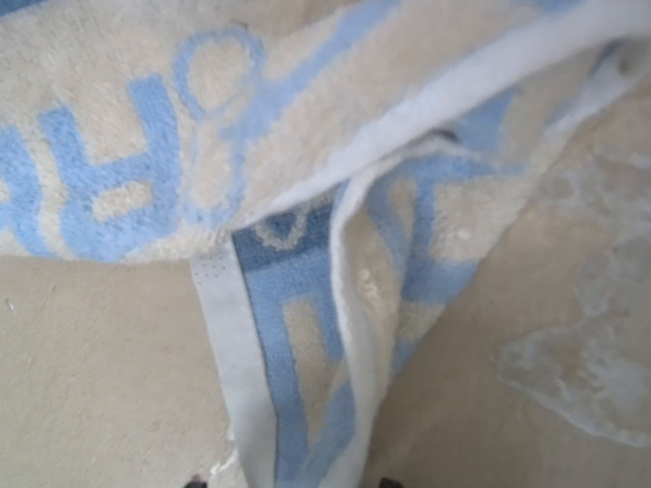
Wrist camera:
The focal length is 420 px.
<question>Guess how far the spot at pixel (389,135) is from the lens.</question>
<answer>7cm</answer>
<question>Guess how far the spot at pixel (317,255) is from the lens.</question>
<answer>11cm</answer>
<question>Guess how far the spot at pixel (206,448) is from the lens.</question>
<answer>11cm</answer>
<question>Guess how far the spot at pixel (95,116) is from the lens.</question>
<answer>10cm</answer>
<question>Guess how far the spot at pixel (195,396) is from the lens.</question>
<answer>12cm</answer>
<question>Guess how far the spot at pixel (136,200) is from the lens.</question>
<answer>10cm</answer>
